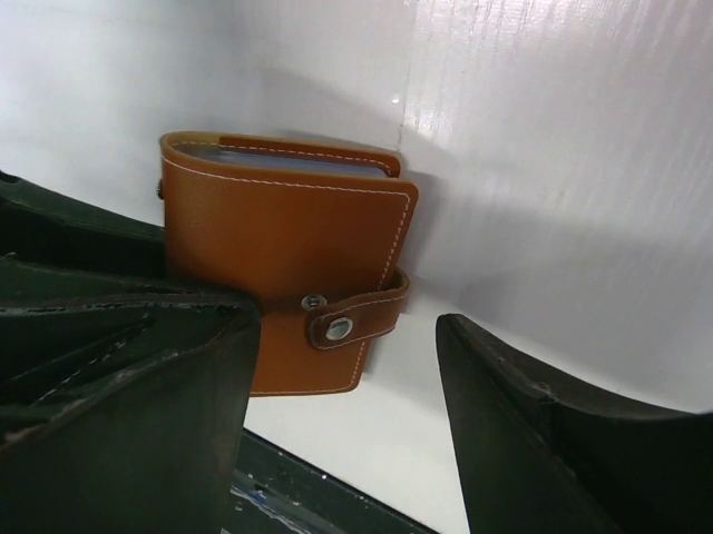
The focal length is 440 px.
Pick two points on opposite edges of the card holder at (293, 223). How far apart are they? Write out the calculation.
True size ≈ 9.3 cm
Opposite edges: (266, 394), (291, 142)
Apparent size = √((291 - 266)² + (394 - 142)²) = 253 px
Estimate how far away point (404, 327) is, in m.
0.17
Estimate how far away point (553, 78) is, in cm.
11.6
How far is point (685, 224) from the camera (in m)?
0.12
